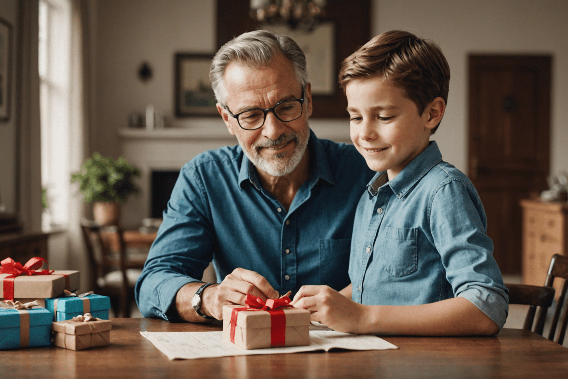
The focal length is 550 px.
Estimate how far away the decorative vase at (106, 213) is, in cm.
480.5
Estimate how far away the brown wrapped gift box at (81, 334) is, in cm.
89.2
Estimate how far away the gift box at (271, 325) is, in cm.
88.5
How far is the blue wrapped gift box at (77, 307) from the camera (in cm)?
95.5
